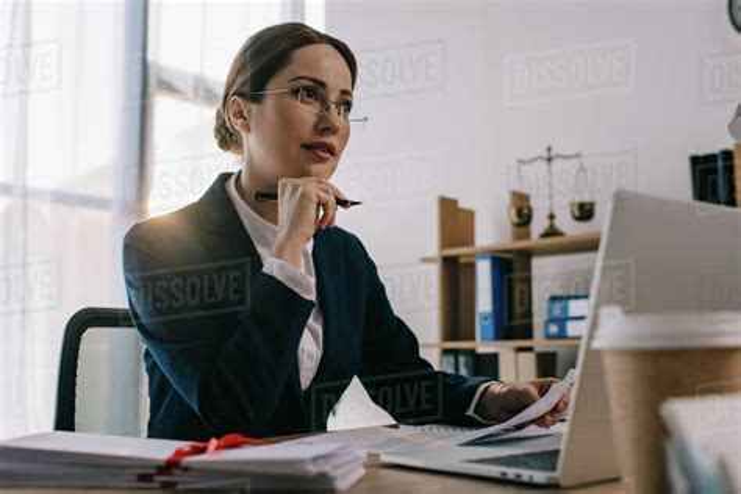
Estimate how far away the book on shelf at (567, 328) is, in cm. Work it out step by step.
Edges: (543, 328), (584, 327)
Physical size ~ 15.4 cm
Apparent size = sqrt((584 - 543)**2 + (328 - 327)**2) = 41 px
Focal length ~ 810 px
Distance = focal length * physical size / apparent size = 810 * 15.4 / 41 = 304.2 cm
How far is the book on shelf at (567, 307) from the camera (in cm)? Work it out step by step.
Edges: (546, 306), (588, 306)
Physical size ~ 16.0 cm
Apparent size = 588 - 546 = 42 px
Distance = focal length * physical size / apparent size = 810 * 16.0 / 42 = 308.6 cm
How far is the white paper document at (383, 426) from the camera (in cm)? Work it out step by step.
Edges: (295, 440), (570, 387)
Physical size ~ 39.2 cm
Apparent size = sqrt((570 - 295)**2 + (440 - 387)**2) = 280 px
Distance = focal length * physical size / apparent size = 810 * 39.2 / 280 = 113.4 cm
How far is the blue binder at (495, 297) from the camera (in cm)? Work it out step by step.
Edges: (492, 254), (492, 341)
Physical size ~ 34.7 cm
Apparent size = 341 - 254 = 87 px
Distance = focal length * physical size / apparent size = 810 * 34.7 / 87 = 323.1 cm
